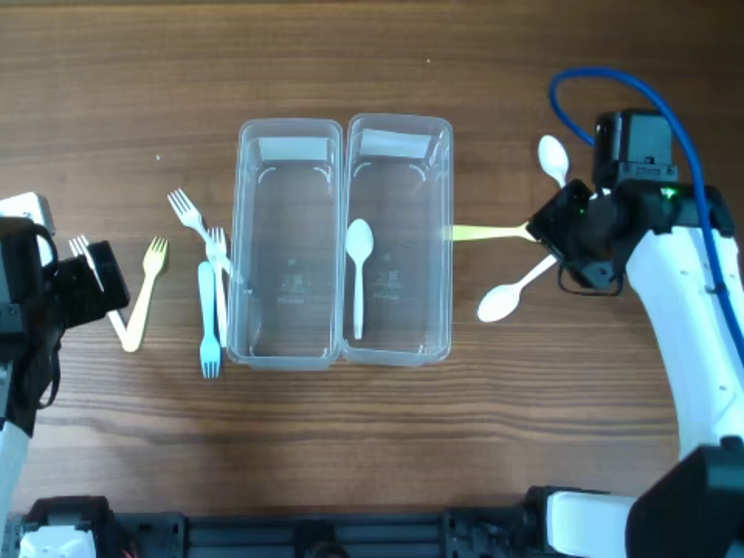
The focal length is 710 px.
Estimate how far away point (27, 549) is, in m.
0.64
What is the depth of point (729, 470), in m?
0.40
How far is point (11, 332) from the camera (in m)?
0.54
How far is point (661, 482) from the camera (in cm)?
45.2
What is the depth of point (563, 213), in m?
0.72
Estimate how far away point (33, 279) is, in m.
0.56
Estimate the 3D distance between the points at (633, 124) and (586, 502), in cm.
32.8
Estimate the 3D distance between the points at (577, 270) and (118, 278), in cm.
46.2
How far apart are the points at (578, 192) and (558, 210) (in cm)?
2.7
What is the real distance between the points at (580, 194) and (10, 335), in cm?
55.8
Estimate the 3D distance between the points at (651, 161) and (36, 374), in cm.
52.7
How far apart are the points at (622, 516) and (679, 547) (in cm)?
11.8
